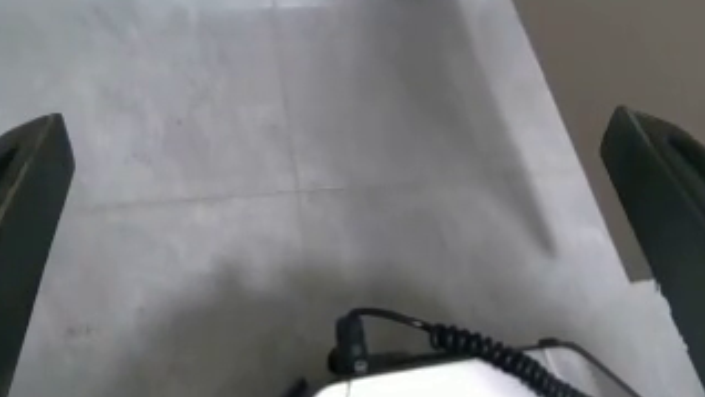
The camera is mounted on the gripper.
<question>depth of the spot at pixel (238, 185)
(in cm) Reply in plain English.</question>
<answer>The spot at pixel (238, 185) lies at roughly 82.5 cm from the camera.</answer>
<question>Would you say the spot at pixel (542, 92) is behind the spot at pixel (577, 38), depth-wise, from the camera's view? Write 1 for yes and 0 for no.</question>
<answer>1</answer>
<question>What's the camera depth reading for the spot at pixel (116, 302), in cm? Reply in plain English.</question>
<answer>Relative to the camera, the spot at pixel (116, 302) sits at a depth of 75.9 cm.</answer>
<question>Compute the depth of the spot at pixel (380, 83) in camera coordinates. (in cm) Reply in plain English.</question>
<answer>The camera sees the spot at pixel (380, 83) at a depth of 90.1 cm.</answer>
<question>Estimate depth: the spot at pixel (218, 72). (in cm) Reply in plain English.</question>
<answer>The depth of the spot at pixel (218, 72) is 84.1 cm.</answer>
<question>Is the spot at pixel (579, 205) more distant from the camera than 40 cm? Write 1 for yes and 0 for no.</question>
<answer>1</answer>
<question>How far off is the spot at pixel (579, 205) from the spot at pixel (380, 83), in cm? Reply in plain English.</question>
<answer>The vector from the spot at pixel (380, 83) to the spot at pixel (579, 205) has a length of 30.0 cm.</answer>
